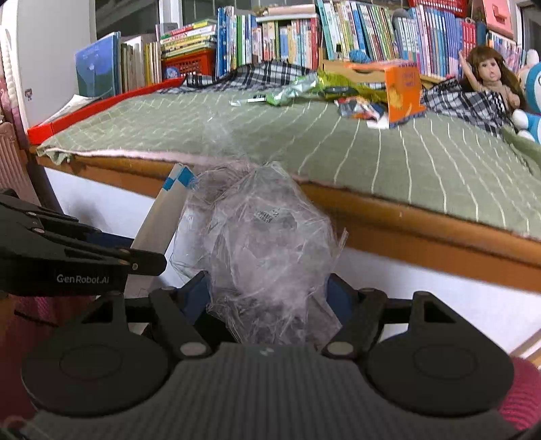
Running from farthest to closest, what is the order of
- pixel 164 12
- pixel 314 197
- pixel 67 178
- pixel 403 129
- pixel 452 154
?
pixel 164 12, pixel 67 178, pixel 403 129, pixel 452 154, pixel 314 197

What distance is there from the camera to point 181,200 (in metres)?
0.177

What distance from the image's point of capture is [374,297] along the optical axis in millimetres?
85

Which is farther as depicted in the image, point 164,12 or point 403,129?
point 164,12

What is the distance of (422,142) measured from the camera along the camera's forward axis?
0.272 m

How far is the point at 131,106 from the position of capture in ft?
1.747

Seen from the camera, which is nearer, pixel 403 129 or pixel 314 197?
pixel 314 197

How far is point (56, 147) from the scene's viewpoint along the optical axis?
0.361 m

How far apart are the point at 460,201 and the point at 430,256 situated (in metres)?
0.062

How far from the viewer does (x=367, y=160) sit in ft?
0.719

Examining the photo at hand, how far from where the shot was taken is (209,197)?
0.531 ft

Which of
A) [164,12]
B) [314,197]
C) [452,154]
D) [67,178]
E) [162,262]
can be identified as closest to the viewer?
[162,262]

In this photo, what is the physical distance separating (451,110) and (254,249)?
0.627 m

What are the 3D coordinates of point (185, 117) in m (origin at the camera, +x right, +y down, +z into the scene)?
(-0.139, -0.166, 0.389)

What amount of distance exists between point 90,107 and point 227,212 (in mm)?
625

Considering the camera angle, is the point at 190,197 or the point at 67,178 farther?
the point at 67,178

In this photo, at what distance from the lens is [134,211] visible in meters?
0.423

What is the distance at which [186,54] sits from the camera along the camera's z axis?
75.1 cm

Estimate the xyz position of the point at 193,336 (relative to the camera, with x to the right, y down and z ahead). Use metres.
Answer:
(-0.020, 0.033, 0.060)

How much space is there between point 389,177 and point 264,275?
136mm

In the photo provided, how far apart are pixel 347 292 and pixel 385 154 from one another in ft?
0.603

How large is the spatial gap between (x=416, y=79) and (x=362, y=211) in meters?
0.307

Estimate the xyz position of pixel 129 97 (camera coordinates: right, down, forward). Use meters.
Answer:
(-0.402, -0.346, 0.600)
